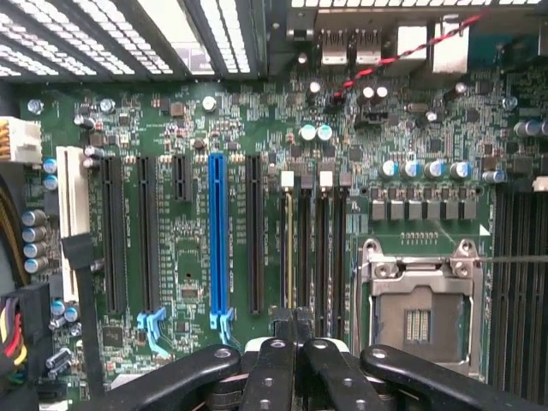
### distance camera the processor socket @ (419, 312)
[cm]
19.7cm.

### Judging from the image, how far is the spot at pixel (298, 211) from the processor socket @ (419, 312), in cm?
9.3cm.

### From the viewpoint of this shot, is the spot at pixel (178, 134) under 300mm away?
Yes.

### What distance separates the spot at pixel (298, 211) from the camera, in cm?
19.4cm.

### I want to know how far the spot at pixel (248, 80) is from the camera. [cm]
19.2cm.

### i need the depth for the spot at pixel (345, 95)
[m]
0.175m.

